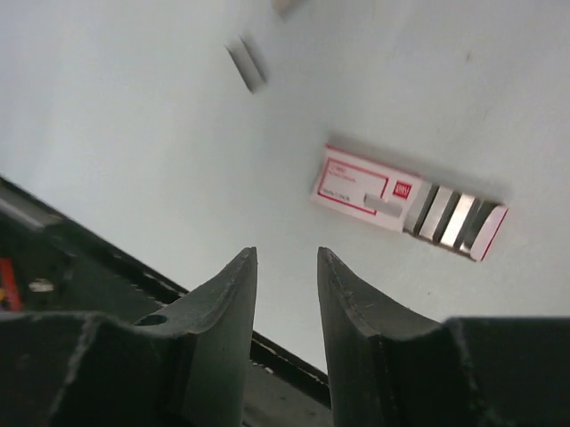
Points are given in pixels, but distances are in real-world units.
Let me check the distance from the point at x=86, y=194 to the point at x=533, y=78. Around 34.5cm
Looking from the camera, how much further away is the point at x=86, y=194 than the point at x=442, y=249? Around 7.2cm
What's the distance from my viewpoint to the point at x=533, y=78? Around 20.4cm
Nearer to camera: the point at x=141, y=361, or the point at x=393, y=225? The point at x=141, y=361
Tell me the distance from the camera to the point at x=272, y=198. Around 25.9cm
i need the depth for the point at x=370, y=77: Around 22.7cm
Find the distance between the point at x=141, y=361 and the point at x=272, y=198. Around 21.8cm
